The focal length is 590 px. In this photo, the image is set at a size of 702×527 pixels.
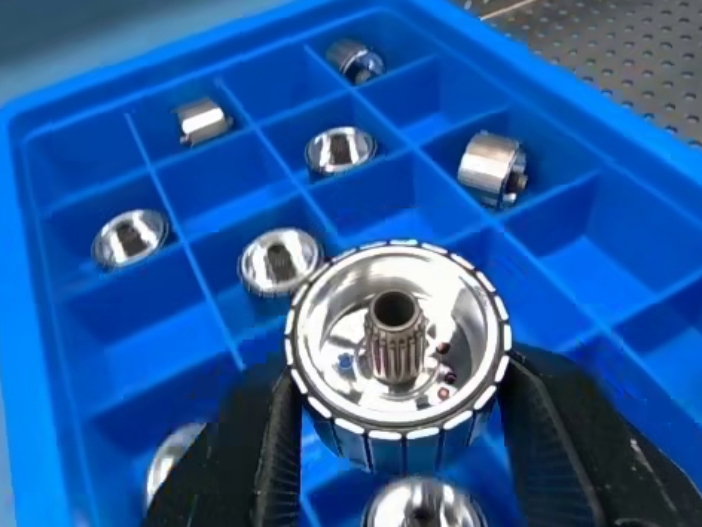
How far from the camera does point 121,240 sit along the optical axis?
243 millimetres

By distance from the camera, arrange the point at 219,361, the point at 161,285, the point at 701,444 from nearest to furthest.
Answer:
1. the point at 701,444
2. the point at 219,361
3. the point at 161,285

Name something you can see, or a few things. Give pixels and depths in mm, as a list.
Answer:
- metal roller [397, 356]: 95 mm

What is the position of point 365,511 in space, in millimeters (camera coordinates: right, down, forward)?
(4, 70, 163)

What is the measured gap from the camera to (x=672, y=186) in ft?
0.666

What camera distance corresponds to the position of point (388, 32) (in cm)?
33.3

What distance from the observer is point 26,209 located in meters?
0.218

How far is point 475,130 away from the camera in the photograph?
26.3 centimetres

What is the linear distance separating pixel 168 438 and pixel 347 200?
0.399 feet

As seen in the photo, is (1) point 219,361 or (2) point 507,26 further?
(2) point 507,26

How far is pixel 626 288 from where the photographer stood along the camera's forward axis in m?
0.231

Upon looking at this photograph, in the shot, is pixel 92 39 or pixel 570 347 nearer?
pixel 570 347

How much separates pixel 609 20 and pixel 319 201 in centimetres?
28.2

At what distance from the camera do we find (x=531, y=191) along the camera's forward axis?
267mm

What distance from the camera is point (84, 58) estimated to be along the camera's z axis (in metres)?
0.410

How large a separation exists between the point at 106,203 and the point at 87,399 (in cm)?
9.8

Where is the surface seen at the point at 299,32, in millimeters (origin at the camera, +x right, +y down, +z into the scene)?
(-27, -123, 313)

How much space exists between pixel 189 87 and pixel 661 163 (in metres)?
0.212
